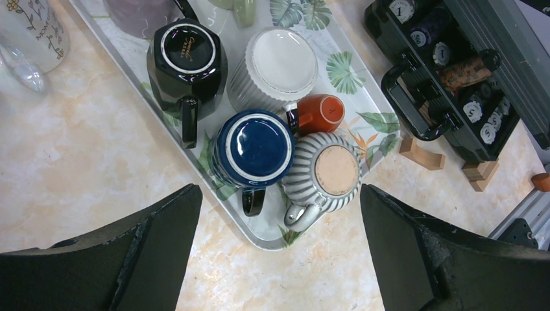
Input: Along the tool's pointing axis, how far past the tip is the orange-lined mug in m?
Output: Looks like 0.192 meters.
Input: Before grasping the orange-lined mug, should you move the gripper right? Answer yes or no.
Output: yes
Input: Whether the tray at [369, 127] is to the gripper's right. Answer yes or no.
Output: yes
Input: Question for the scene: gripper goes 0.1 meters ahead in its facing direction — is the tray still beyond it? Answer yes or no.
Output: yes
